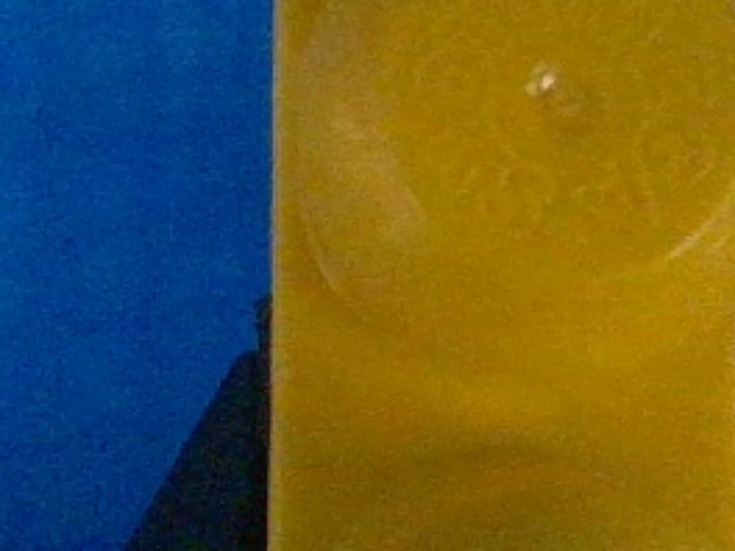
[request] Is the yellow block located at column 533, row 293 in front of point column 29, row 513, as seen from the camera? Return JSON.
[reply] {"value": true}
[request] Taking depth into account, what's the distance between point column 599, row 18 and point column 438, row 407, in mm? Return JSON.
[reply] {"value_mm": 26}
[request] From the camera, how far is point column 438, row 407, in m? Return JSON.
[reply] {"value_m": 0.071}
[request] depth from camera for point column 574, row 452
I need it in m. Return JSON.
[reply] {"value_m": 0.073}
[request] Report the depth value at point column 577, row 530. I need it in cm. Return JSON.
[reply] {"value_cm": 6.5}
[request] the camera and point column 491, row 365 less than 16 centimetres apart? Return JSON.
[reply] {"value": true}
